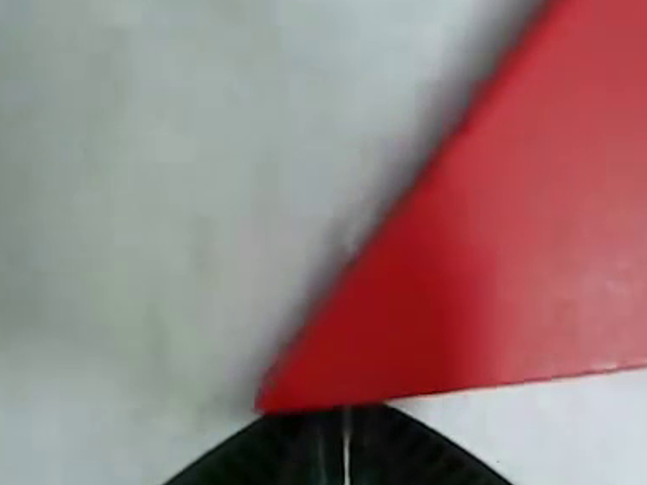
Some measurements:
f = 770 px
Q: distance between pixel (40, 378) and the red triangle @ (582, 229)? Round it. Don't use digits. Eight centimetres.
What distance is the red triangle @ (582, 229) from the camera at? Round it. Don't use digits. Eleven centimetres.
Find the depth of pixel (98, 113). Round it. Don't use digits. Ten centimetres.
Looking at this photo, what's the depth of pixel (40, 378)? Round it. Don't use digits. Twelve centimetres.
